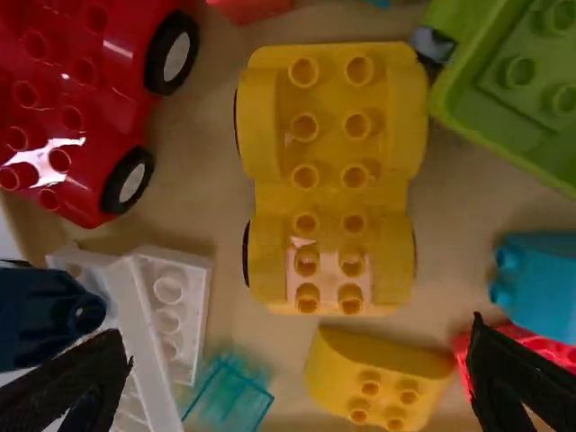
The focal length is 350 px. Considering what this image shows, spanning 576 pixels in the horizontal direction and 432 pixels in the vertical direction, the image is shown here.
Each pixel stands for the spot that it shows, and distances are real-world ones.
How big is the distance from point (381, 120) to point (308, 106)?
0.073 ft

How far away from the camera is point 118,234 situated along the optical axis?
15.4 centimetres

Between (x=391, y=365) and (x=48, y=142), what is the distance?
6.01 inches

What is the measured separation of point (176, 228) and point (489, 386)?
12.4cm

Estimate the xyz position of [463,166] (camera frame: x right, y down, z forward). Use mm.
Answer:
(63, -20, 132)

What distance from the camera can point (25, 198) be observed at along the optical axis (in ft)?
0.485

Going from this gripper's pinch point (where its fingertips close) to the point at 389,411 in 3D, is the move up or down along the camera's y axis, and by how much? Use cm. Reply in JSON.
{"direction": "down", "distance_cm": 4.8}

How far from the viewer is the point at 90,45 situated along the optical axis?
0.104 metres

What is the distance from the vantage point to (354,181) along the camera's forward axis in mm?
113

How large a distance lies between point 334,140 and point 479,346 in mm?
70

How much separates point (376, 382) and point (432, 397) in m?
0.026

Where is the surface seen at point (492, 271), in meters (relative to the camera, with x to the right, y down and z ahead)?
(0.082, 0.022, 0.145)

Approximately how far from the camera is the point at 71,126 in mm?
112

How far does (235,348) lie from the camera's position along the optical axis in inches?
6.70

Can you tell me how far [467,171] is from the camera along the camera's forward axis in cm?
13.3

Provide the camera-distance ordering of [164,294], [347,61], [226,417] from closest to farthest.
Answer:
[347,61]
[164,294]
[226,417]

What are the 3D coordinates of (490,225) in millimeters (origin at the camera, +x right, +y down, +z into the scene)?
(77, 2, 139)

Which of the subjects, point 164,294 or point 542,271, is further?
point 164,294

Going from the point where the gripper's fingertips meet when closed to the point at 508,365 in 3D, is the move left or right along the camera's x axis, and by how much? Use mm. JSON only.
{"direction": "right", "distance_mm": 46}

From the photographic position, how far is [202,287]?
144 millimetres

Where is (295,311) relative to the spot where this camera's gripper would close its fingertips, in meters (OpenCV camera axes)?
(-0.001, 0.001, 0.039)

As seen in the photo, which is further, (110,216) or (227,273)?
(227,273)

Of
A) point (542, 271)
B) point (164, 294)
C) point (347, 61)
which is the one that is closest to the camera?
point (347, 61)

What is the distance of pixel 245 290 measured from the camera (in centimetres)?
15.9

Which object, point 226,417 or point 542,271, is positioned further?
point 226,417

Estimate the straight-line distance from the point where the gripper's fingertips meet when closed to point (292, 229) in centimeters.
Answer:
4.1
